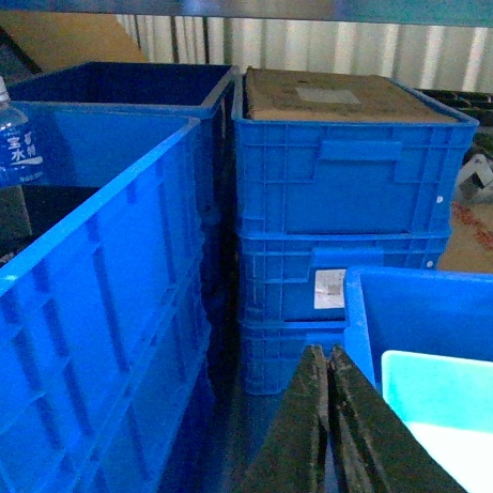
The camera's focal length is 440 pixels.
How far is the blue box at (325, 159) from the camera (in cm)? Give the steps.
Physical size ≈ 29.9 cm
Endpoints: (237, 156), (460, 165)
Size in the image = √((460 - 237)² + (165 - 156)²) = 223 px
Depth = focal length · physical size / size in the image = 440 · 29.9 / 223 = 59.0 cm
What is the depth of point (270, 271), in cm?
62.6
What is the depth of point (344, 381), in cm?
8.6
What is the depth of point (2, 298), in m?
0.209
